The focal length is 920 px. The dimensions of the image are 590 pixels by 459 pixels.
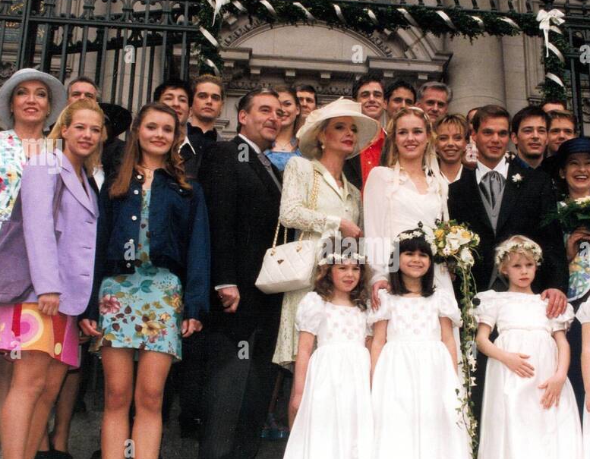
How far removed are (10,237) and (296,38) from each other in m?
9.64

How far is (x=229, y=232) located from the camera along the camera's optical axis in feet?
18.1

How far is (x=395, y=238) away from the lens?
539cm

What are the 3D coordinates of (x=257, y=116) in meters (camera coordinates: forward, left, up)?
(6.06, 0.24, 0.73)

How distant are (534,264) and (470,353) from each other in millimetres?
661

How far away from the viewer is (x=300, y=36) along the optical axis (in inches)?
548

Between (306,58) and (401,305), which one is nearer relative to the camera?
(401,305)

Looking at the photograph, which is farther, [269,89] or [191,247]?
[269,89]

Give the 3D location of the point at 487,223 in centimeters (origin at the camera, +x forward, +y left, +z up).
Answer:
(578, -122, 4)

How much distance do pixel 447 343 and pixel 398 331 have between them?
0.94 feet

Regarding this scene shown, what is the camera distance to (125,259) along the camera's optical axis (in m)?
5.02

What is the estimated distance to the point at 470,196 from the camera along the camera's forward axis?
231 inches

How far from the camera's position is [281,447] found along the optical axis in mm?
5916

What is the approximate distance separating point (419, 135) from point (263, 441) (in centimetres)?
222

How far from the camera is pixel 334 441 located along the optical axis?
15.8 ft

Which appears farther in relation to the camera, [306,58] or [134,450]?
[306,58]

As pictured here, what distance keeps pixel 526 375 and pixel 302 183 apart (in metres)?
1.78

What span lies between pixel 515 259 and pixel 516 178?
723 mm

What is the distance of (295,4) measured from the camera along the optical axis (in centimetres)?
816

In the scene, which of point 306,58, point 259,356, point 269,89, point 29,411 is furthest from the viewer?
point 306,58

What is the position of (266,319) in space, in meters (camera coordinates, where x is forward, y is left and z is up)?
(5.56, 0.17, -0.55)

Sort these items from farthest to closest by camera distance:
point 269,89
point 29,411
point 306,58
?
point 306,58, point 269,89, point 29,411

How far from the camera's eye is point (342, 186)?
19.3ft
